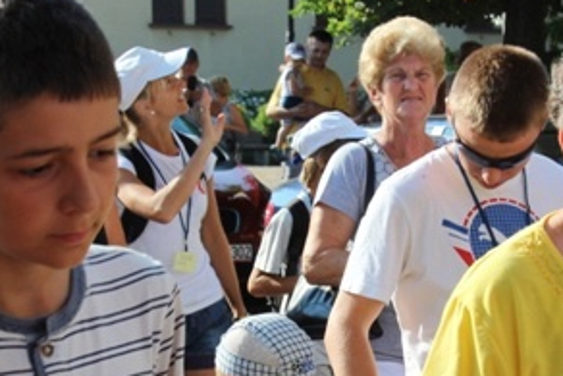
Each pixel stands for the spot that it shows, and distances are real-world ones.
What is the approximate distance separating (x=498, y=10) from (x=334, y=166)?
55.8ft

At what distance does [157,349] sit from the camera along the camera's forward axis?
2.49 meters

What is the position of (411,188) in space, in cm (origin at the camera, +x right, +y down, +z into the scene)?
(36, 0, 448)

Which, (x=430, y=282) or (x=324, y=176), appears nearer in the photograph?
(x=430, y=282)

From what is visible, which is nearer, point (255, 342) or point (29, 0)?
point (29, 0)

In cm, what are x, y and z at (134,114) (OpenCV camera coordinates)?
(-60, -30, 658)

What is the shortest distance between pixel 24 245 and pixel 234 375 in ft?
6.33

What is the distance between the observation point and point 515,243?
9.31 ft

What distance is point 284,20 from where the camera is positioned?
48.8 m

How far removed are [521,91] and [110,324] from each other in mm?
2305

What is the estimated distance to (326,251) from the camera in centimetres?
527

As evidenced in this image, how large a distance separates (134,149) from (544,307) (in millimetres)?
3938

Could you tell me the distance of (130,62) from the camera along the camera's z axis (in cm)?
650

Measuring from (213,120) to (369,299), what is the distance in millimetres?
2630

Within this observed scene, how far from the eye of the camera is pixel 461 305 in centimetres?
276

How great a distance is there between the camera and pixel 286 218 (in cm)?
676

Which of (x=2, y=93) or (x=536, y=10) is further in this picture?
(x=536, y=10)

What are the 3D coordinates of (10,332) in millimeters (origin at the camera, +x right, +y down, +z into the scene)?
(-379, 203, 2267)

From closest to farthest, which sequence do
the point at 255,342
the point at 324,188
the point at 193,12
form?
the point at 255,342 < the point at 324,188 < the point at 193,12

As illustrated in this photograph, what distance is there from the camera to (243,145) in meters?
38.0

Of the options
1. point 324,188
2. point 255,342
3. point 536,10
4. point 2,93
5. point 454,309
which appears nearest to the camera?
point 2,93

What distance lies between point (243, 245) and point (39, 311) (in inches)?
422

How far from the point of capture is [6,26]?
224 cm
